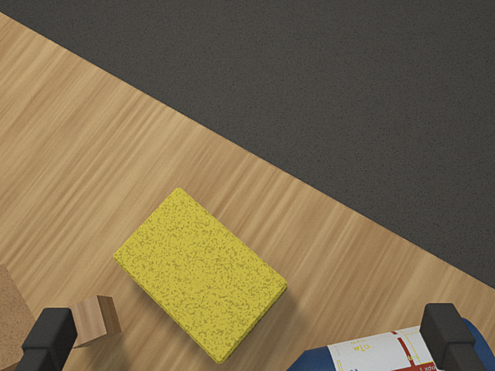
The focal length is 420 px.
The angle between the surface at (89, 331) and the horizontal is 0°.
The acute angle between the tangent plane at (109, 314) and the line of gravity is 0°.
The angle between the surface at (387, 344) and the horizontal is 57°.
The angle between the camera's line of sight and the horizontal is 72°.
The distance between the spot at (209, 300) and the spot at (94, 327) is 8 cm.
